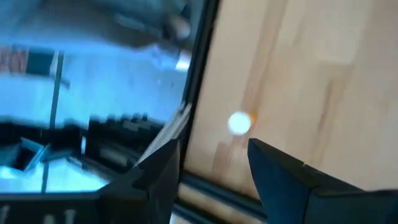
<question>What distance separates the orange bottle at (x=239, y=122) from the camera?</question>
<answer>Approx. 9.6 inches.</answer>
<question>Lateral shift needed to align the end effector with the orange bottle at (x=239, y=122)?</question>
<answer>1.5 inches to the right.</answer>
